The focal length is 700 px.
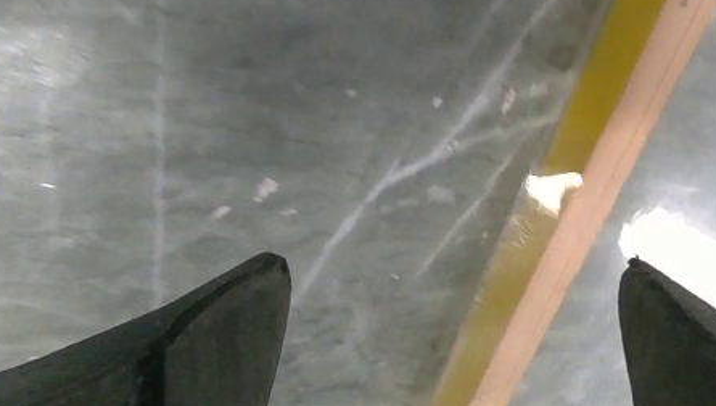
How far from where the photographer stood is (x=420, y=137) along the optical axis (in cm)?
18.7

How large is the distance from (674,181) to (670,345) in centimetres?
12.8

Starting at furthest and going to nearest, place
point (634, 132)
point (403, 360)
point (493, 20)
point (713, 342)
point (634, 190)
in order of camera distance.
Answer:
point (403, 360)
point (634, 190)
point (634, 132)
point (493, 20)
point (713, 342)

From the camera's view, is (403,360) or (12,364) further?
(403,360)

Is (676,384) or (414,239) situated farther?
(414,239)

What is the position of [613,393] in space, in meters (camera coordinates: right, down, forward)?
(0.105, 0.078, 0.272)

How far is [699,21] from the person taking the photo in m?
0.176

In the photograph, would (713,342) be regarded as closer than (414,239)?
Yes

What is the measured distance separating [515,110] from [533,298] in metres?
0.067

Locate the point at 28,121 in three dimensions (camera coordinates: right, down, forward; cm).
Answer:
(-7.0, -1.8, 16.5)

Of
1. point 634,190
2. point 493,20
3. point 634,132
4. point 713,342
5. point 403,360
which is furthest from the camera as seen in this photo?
point 403,360

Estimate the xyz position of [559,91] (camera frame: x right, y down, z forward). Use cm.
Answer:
(5.6, -3.1, 18.7)

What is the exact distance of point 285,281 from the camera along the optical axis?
153mm

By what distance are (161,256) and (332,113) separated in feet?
0.192

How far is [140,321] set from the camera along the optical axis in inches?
4.38

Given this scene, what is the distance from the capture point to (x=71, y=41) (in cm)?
15.7

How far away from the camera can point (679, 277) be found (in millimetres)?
242

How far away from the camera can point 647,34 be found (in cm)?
17.1

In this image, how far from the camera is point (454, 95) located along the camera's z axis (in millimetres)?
182

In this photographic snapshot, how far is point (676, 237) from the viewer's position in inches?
9.03

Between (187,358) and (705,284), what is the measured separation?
211mm

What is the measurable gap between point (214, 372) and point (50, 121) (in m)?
0.081

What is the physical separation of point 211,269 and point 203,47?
2.48 inches
